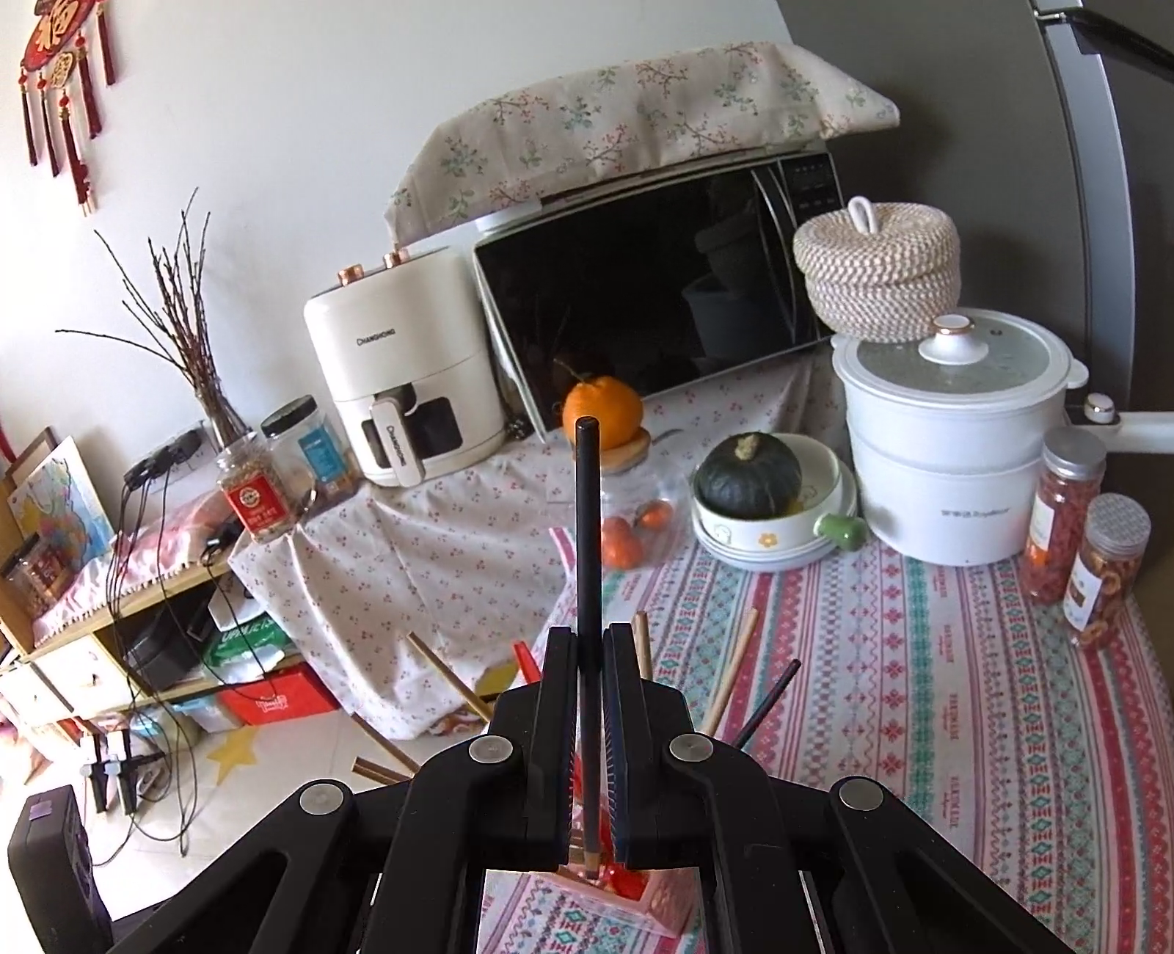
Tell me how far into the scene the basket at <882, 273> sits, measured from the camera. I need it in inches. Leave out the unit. 15.2
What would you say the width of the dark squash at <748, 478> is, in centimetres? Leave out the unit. 10.5
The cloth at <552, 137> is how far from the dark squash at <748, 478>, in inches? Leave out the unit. 16.0
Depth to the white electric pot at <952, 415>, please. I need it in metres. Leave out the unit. 0.343
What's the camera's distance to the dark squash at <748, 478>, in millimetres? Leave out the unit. 497
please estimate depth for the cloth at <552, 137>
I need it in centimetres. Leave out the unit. 48.2
